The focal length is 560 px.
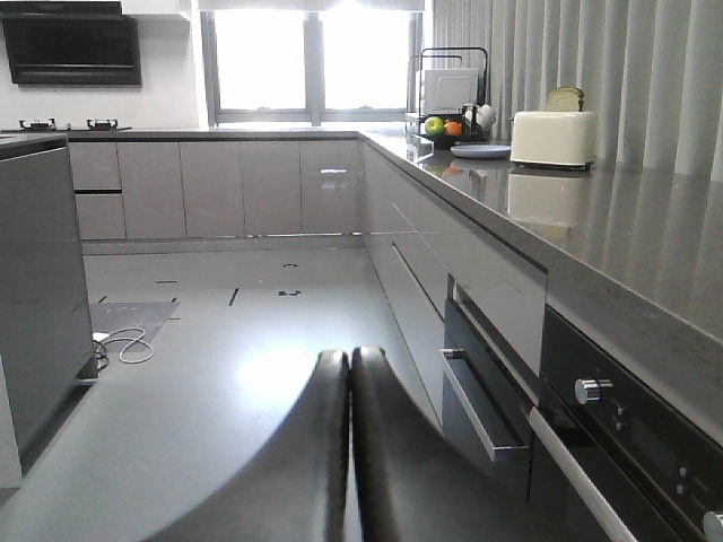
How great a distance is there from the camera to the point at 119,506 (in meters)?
1.459

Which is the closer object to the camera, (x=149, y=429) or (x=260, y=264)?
(x=149, y=429)

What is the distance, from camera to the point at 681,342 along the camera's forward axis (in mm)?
531

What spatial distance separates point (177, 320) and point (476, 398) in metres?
1.882

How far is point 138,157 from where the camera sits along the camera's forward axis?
3.804m

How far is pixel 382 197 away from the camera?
279.6 cm

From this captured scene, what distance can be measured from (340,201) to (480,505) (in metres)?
3.938

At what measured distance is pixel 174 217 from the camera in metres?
3.929

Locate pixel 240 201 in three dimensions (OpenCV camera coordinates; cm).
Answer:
(-76.4, -31.3, 393.4)

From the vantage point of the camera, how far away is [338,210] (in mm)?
4003

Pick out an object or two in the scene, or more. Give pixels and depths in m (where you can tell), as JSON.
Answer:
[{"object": "white cable", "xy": [127, 346]}, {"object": "toaster", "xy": [552, 138], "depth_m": 1.579}]

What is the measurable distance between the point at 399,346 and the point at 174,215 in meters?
2.192

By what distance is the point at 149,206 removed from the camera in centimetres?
389.5

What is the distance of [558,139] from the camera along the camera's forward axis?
1570mm

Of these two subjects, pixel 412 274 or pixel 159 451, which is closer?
pixel 159 451

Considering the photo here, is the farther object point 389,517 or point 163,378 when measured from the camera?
point 163,378

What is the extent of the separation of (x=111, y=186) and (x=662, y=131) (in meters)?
3.377

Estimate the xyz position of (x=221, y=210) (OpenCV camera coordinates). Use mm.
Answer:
(-893, -250, 3942)
